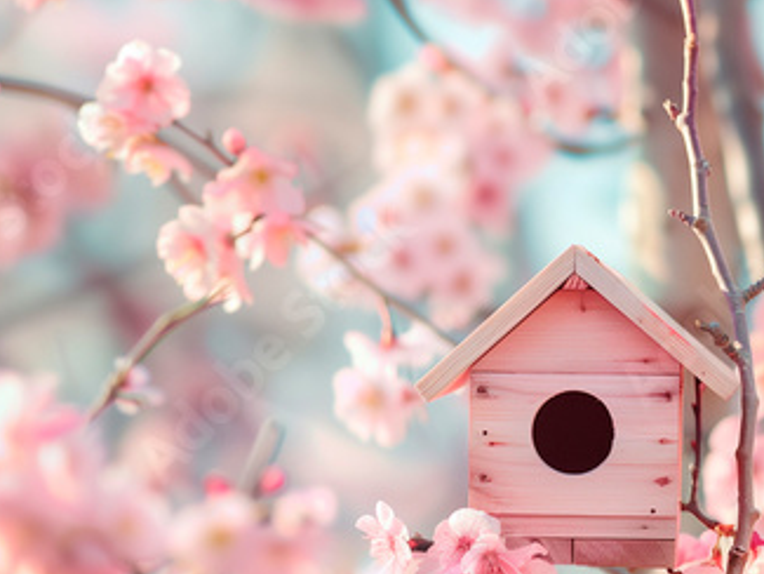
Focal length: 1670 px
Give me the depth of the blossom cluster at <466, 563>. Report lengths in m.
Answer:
around 0.598m
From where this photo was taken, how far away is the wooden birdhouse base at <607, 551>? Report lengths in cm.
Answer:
around 61.7cm
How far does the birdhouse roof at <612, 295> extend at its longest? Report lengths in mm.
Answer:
around 113mm
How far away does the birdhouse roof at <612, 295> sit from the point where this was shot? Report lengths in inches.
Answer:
around 24.0in
